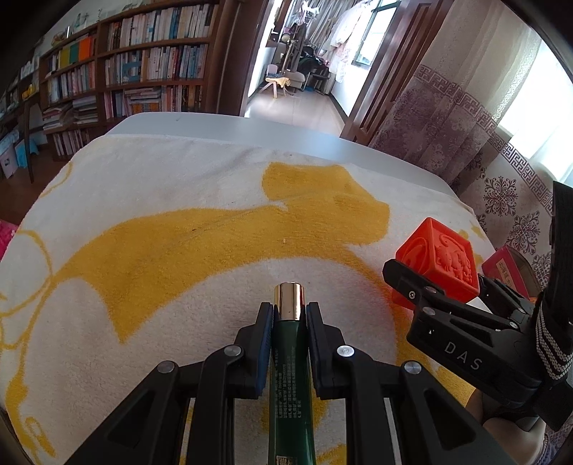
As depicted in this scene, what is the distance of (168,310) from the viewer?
12.1 centimetres

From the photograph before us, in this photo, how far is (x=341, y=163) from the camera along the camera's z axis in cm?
30.0

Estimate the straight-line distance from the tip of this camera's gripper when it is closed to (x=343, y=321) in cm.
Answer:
4.8

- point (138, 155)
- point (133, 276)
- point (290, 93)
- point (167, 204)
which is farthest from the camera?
point (290, 93)

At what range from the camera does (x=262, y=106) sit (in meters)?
2.297

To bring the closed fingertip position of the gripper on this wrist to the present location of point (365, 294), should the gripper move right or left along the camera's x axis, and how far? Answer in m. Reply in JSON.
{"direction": "right", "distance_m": 0.062}

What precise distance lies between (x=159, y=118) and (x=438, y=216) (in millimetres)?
522

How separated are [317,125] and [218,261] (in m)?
2.665

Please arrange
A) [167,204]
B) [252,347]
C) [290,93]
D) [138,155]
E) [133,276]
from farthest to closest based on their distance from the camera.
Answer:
[290,93] > [138,155] > [167,204] > [133,276] > [252,347]

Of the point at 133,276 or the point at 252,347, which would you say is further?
the point at 133,276

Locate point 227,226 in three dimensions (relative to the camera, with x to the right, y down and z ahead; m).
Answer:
(-0.051, -0.021, 0.175)

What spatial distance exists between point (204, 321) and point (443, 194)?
19.29 inches

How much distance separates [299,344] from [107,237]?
0.168 m

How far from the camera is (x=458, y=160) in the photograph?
44.2 cm

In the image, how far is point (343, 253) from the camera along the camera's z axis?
0.631 feet

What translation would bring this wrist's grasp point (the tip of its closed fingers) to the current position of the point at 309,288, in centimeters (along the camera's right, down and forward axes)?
(1.4, -0.8, 3.1)

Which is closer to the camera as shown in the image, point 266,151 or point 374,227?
point 374,227

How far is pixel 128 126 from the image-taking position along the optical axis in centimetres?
26.0

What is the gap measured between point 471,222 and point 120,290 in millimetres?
564

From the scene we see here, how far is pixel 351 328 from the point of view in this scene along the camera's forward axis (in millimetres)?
150

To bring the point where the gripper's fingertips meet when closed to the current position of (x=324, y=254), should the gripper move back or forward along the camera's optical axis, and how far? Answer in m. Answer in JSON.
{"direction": "forward", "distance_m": 0.055}

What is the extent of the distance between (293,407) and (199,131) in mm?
352

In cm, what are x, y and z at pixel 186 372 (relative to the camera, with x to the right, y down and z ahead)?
(-4.0, 4.6, 6.8)

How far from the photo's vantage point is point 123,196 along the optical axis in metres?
0.164

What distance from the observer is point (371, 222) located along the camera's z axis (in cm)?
23.2

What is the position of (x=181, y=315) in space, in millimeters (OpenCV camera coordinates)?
(-68, 40, 122)
